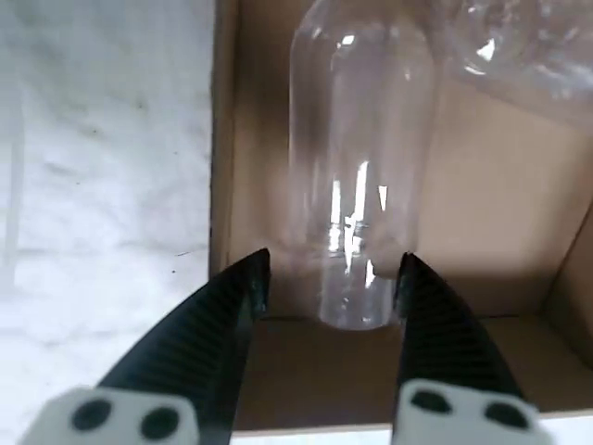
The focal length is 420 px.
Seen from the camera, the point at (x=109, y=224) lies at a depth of 15.5 cm.
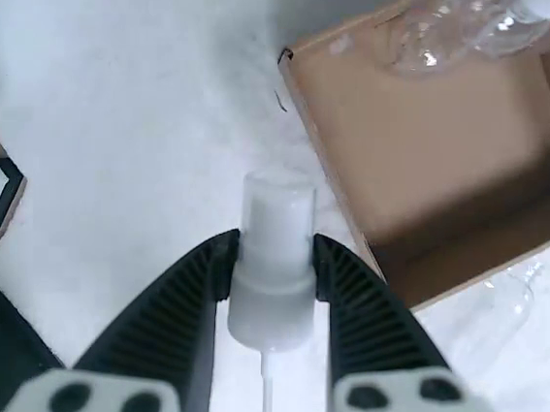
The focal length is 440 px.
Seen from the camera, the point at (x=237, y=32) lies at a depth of 25.6 cm.
